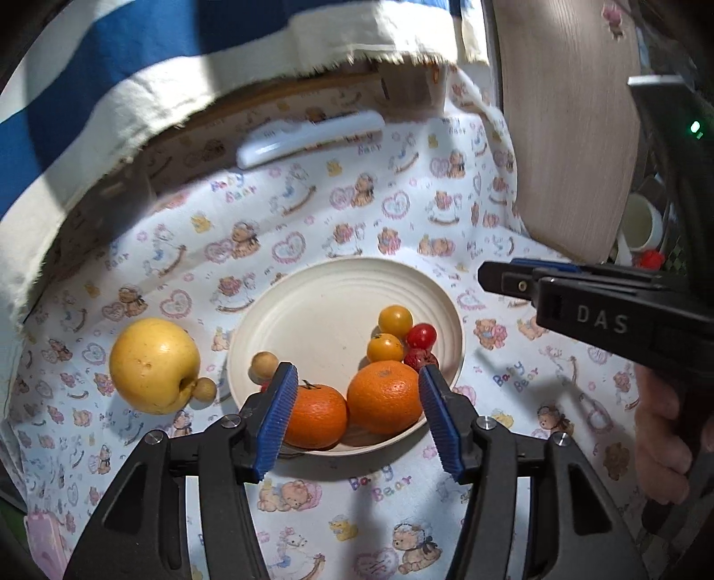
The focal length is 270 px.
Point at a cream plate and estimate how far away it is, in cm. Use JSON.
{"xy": [318, 316], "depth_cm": 25.8}
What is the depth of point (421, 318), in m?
0.24
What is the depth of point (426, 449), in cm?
16.3
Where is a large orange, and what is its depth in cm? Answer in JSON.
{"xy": [383, 393], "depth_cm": 15.3}
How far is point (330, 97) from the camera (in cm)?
30.0
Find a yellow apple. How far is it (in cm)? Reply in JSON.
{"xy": [155, 361], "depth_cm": 16.5}
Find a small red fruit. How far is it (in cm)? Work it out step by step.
Position in the image: (422, 335)
Opposite edges: (406, 334), (436, 337)
Size in pixels = sqrt((436 - 406)**2 + (337 - 334)**2) = 30 px
Physical size ~ 2.4 cm
Distance from the camera = focal length * physical size / size in pixels = 270 * 2.4 / 30 = 21.6 cm
